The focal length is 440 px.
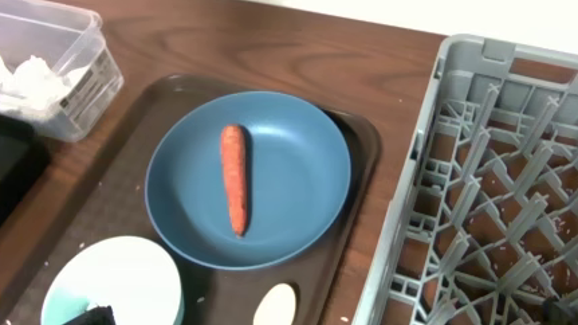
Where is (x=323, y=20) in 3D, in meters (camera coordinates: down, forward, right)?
(-0.196, 0.613, 0.050)

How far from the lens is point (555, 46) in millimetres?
523

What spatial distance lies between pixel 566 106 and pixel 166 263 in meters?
0.43

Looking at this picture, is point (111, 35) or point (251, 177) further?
point (111, 35)

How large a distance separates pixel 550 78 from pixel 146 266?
44.6cm

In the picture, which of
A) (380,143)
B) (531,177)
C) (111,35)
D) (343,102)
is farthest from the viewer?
(111,35)

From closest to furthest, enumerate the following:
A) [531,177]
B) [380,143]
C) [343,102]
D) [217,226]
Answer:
1. [531,177]
2. [217,226]
3. [380,143]
4. [343,102]

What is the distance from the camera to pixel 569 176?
1.404 ft

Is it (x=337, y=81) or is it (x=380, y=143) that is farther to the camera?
(x=337, y=81)

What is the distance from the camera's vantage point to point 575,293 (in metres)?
0.36

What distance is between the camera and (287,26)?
615mm

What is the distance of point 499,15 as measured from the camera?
52.1cm

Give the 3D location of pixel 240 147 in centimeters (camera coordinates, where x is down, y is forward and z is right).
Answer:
(-1.6, 48.0, -5.1)

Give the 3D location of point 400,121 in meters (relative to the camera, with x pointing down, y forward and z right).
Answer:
(-0.047, 0.502, 0.130)

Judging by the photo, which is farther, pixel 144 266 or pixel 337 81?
pixel 337 81

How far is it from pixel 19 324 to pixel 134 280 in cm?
11.7

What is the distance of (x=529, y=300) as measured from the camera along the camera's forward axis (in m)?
0.36

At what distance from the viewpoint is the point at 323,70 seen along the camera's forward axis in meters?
0.56

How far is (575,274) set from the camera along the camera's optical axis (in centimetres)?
37.7

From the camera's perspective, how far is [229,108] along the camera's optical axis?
49.0cm

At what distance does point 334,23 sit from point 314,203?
28.4 cm

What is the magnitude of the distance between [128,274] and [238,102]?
21.0cm

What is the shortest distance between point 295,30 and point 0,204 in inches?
16.13
